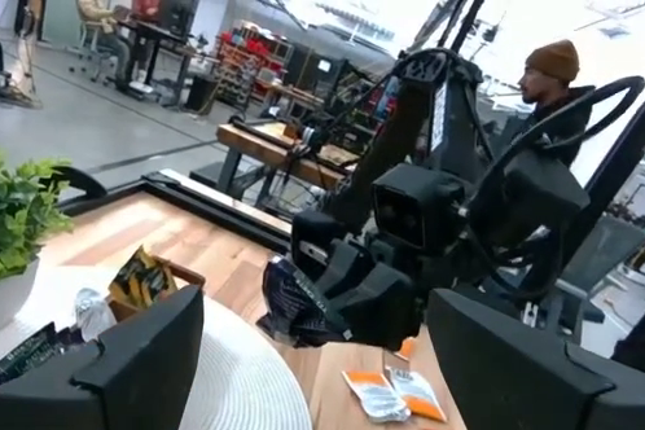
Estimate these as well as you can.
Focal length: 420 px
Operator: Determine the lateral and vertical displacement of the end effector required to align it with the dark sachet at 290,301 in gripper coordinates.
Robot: Left by 1 centimeter and down by 6 centimeters.
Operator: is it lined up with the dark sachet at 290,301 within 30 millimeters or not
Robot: No.
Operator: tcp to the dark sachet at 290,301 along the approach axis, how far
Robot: Around 12 centimeters.
